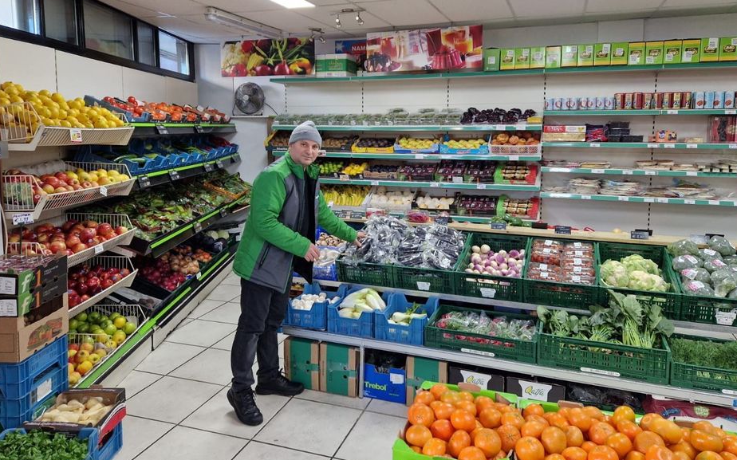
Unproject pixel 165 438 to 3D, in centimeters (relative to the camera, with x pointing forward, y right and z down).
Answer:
(336, -123, 126)

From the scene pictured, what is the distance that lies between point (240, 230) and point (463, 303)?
4194 mm

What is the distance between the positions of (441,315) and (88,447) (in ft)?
7.67

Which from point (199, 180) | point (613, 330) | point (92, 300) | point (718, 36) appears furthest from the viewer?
point (199, 180)

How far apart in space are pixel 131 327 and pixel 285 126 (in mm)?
3427

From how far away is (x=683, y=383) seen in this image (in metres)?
3.04

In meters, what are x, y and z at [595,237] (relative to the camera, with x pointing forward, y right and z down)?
(4.48, 1.82, 0.06)

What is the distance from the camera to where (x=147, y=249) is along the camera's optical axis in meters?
4.84

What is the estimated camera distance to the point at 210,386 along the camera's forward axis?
4.08m

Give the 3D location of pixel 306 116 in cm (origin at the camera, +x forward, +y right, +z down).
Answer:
(721, -80, -147)

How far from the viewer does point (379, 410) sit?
3756mm

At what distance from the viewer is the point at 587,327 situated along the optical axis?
338 cm

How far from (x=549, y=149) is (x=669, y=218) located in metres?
1.47

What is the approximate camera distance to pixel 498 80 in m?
6.46

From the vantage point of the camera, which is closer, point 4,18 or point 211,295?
point 4,18

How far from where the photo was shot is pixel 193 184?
6.79 meters

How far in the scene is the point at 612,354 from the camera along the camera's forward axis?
317 centimetres

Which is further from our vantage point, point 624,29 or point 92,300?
point 624,29

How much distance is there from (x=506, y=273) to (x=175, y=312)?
3.20 m

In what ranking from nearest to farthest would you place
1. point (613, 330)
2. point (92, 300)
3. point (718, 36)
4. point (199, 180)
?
point (613, 330), point (92, 300), point (718, 36), point (199, 180)

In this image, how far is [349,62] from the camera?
22.3 ft

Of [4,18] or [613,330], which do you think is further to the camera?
[4,18]

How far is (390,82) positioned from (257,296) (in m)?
4.23
